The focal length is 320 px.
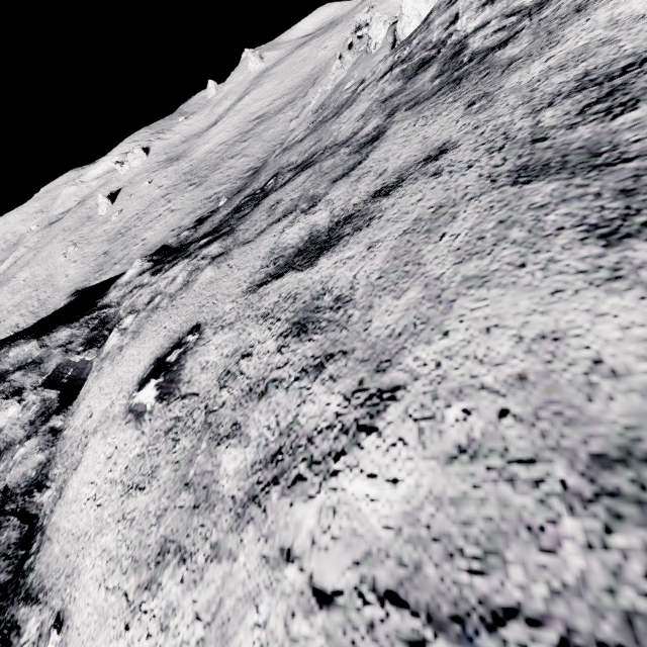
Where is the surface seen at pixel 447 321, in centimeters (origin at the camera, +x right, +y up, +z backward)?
(52, 1, -136)

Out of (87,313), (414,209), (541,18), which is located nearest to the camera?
(414,209)

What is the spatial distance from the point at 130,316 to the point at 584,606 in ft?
16.1

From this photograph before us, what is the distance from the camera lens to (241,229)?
14.4 ft

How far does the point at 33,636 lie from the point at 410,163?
418cm

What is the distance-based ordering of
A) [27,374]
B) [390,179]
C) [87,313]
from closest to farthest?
[390,179]
[27,374]
[87,313]

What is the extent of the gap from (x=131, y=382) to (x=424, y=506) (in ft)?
9.86

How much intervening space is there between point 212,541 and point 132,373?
2.27 meters

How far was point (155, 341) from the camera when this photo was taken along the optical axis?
11.1 feet

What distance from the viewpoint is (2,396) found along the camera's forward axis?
14.8 feet

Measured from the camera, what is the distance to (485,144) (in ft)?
6.85

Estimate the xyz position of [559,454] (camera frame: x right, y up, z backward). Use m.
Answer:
(0.65, -0.36, -0.89)

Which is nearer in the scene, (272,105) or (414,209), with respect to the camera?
(414,209)

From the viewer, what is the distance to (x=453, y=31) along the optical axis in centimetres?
423

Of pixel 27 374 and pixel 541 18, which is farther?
pixel 27 374

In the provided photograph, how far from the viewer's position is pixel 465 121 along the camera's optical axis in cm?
246

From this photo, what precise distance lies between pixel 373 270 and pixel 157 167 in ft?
222

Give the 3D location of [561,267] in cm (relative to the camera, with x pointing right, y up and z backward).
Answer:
(88, 21, -120)

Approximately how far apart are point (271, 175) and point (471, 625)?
646cm

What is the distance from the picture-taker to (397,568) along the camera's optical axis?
0.98 m

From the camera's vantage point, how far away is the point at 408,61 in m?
4.76

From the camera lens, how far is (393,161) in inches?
111

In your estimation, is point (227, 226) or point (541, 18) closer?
point (541, 18)
